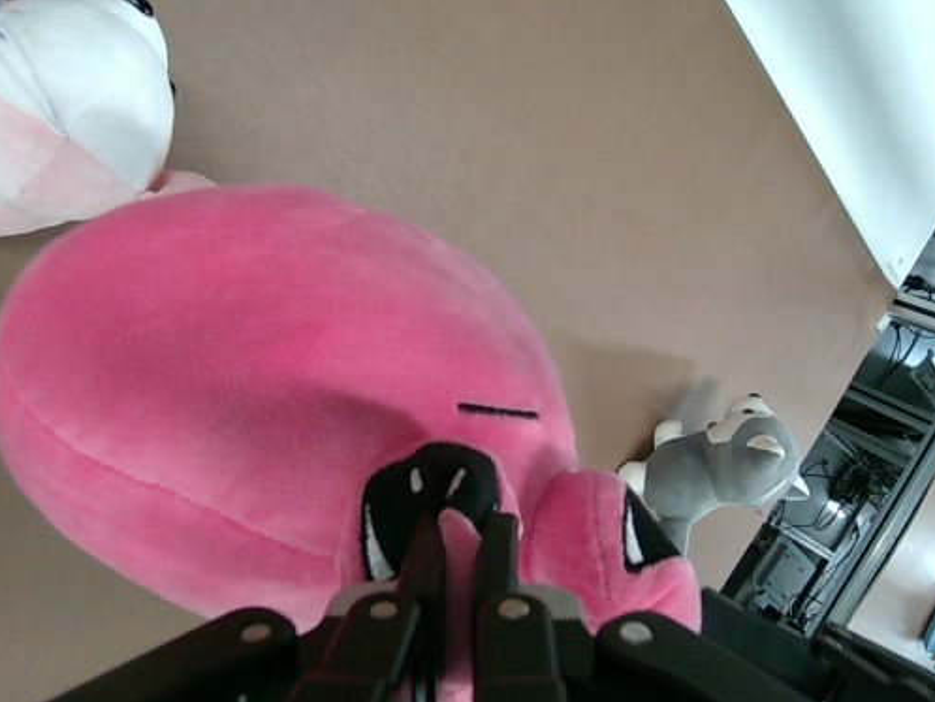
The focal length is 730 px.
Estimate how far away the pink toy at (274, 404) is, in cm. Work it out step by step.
Actual size ≈ 19.4 cm
Opposite edges: (21, 278), (698, 616)
Size in pixels = √((698 - 21)² + (616 - 278)²) = 757 px
Distance = focal length · actual size / size in pixels = 730 · 19.4 / 757 = 18.7 cm
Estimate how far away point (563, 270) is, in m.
0.72
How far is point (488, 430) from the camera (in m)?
0.20
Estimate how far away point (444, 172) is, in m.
0.61
